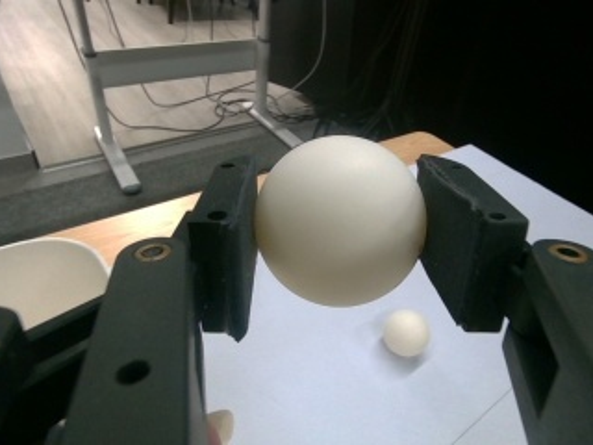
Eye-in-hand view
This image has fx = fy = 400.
the white ball at x=408, y=334 grip opening = 37 mm
